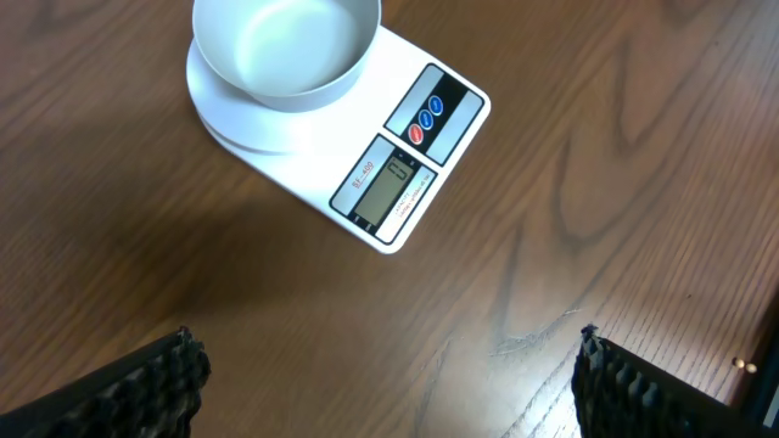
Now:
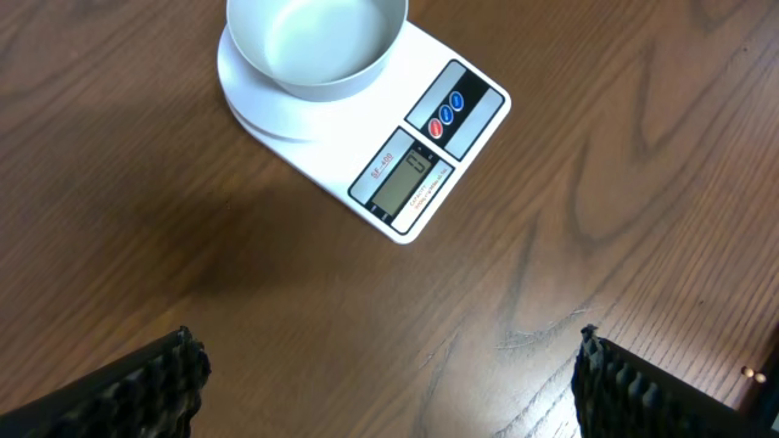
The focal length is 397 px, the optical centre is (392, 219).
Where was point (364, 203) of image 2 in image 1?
[346, 214]
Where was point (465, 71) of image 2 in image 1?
[443, 74]
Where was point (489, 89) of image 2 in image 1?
[468, 92]
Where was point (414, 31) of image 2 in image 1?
[389, 35]
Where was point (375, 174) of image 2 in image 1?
[356, 184]
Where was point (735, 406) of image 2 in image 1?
[728, 400]
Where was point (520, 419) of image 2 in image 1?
[517, 425]
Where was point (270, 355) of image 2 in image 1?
[257, 377]
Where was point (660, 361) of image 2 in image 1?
[653, 358]
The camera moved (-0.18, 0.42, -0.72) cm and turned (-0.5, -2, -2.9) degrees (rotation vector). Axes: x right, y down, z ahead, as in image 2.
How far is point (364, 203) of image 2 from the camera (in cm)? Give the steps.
In image 1: (346, 214)
Lens distortion: small
With the camera's turn undone = (346, 214) rotated by (0.5, 2, 2.9) degrees = (360, 209)
Shift in y = 209 − 203 = 6 px, too small to triangulate
Depth ≈ 29.6 cm
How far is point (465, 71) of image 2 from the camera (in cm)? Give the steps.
In image 1: (443, 74)
Lens distortion: small
With the camera's turn undone = (443, 74) rotated by (0.5, 2, 2.9) degrees = (465, 72)
Shift in y = 72 − 71 = 1 px, too small to triangulate
Depth ≈ 31.7 cm
